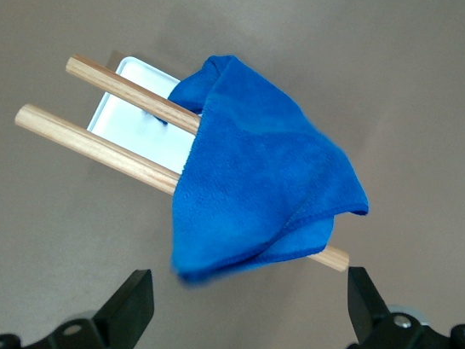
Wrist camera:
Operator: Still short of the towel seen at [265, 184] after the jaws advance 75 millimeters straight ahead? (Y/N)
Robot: N
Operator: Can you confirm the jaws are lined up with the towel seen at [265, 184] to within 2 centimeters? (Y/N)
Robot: N
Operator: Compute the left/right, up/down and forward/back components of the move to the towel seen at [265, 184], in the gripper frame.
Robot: 6 millimeters to the right, then 36 millimeters up, then 46 millimeters forward
